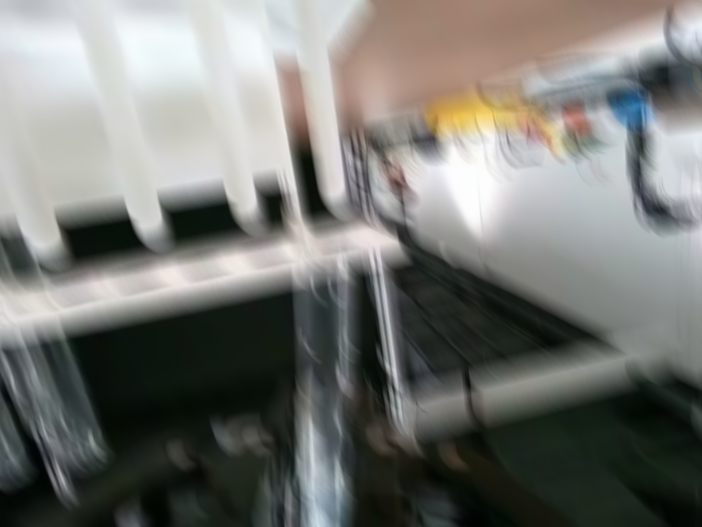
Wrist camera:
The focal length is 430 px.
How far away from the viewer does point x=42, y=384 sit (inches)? 6.4 inches
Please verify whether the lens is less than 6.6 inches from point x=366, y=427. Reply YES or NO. YES
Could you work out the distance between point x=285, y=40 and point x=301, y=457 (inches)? 6.5 inches
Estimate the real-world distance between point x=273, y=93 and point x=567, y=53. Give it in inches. 12.4 inches
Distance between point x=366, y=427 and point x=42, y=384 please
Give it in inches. 5.2 inches
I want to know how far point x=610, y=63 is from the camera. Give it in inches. 19.3 inches
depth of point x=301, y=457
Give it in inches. 5.5 inches
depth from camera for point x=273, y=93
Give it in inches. 6.1 inches
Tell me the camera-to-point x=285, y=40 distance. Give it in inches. 7.1 inches
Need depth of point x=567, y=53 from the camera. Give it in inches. 14.0 inches
